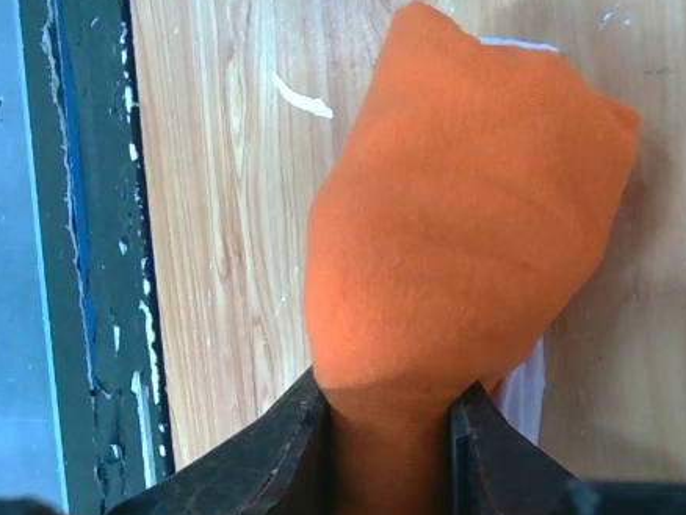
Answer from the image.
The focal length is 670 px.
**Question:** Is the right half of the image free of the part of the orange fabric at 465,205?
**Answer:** No

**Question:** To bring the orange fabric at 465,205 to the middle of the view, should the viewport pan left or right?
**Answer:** Right

